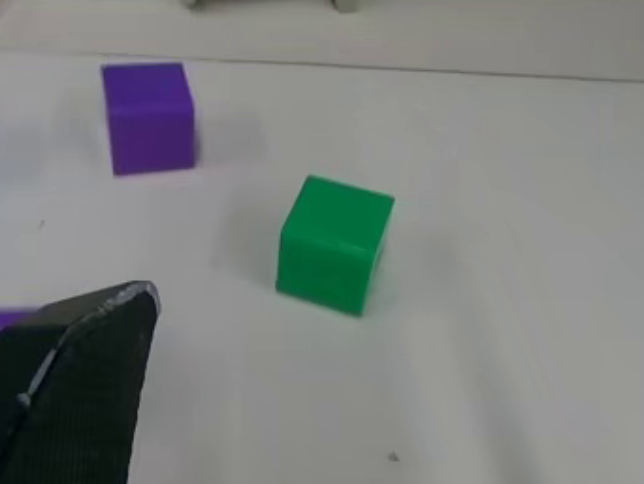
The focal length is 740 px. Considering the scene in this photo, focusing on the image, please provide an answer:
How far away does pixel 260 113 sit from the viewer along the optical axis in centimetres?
29.6

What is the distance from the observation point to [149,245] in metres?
0.24

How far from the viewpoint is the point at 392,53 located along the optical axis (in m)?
0.34

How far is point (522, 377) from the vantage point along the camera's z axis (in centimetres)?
21.5

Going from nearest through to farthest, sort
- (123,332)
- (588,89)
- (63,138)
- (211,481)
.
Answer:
(123,332) → (211,481) → (63,138) → (588,89)

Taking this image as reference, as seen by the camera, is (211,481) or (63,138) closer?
(211,481)

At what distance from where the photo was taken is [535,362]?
0.22m

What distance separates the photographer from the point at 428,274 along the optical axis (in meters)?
0.24

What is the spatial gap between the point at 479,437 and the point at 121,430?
134 mm

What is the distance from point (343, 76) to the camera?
322 mm

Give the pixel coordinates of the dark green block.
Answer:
(336, 245)

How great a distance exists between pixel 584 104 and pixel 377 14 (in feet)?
0.36

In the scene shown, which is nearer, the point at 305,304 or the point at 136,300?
the point at 136,300

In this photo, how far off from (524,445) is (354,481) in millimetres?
49

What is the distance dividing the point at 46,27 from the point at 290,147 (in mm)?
136

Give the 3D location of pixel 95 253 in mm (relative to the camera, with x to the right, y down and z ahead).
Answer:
(-71, 4, 233)

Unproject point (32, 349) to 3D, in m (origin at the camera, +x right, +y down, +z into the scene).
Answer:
(-0.028, 0.010, 0.071)

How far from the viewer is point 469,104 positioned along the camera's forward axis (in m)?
0.32
